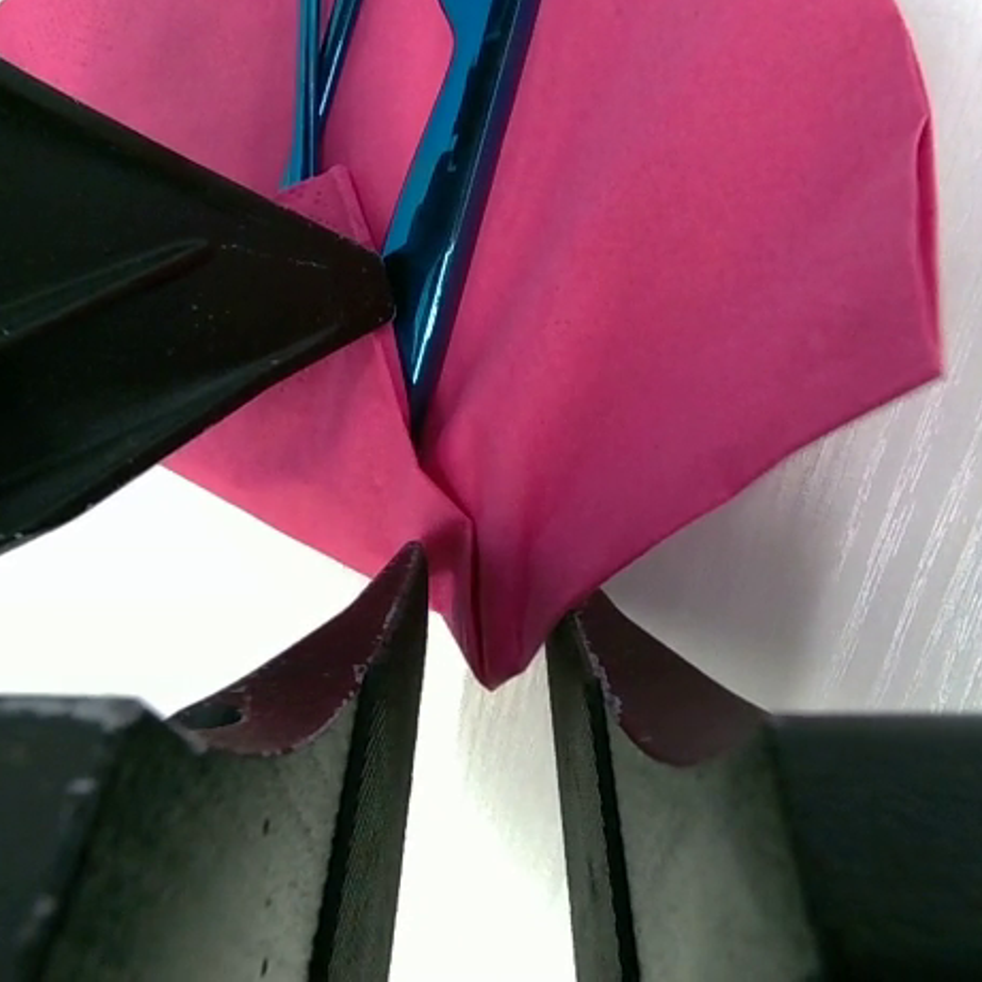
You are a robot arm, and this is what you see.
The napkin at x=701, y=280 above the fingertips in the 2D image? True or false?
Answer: True
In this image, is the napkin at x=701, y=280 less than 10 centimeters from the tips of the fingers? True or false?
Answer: True
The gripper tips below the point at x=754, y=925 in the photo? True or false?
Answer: False
